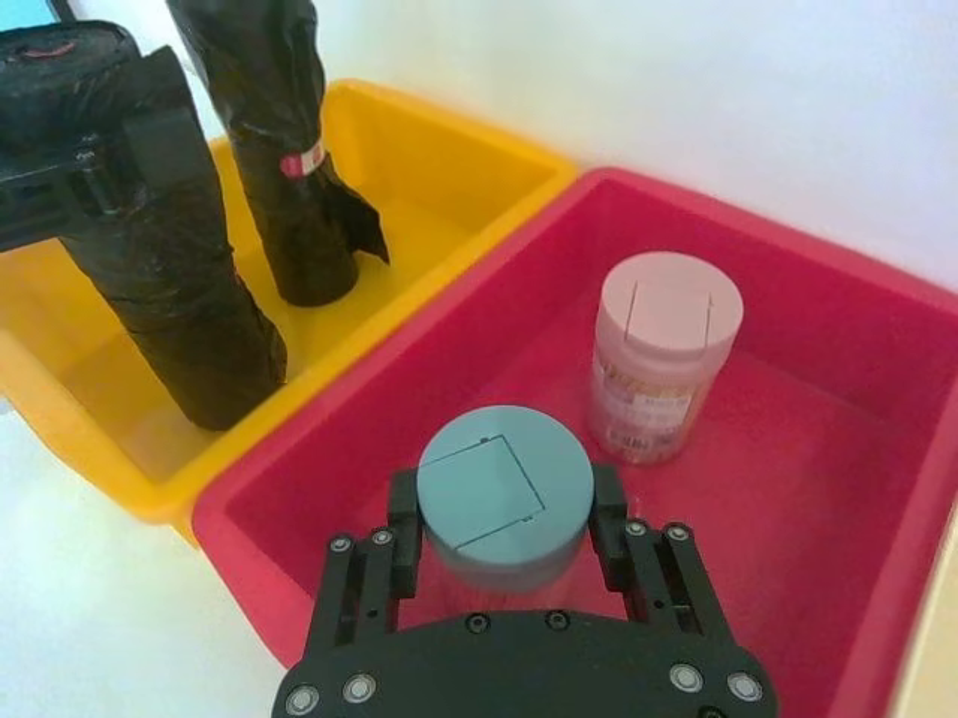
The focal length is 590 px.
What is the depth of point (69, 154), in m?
0.15
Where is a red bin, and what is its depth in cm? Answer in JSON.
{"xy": [271, 471], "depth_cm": 18.6}
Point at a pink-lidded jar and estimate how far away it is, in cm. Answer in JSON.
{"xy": [659, 352], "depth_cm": 19.8}
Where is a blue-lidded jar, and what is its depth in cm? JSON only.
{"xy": [502, 485], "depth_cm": 15.4}
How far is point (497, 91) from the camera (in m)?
0.32
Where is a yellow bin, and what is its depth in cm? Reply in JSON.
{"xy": [83, 427], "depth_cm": 19.6}
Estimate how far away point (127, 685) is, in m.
0.21
